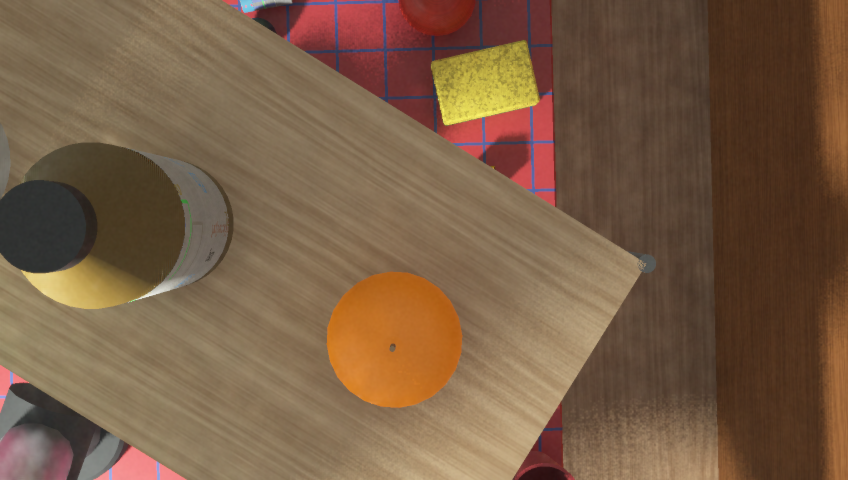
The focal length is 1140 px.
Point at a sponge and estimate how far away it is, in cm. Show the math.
Pixel: (485, 82)
Opposite edges: (437, 93), (533, 71)
Size in pixels = √((533 − 437)² + (93 − 71)²) = 98 px
True size ≈ 9.6 cm
Depth = focal length × true size / size in pixels = 1140 × 9.6 / 98 = 111.7 cm
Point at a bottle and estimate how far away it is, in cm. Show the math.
Pixel: (113, 224)
Opposite edges: (117, 146), (117, 304)
Size in pixels = 304 − 146 = 158 px
True size ≈ 5.8 cm
Depth = focal length × true size / size in pixels = 1140 × 5.8 / 158 = 41.8 cm
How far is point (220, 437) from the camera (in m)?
0.55
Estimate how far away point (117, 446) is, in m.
1.12
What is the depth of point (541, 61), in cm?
115.2
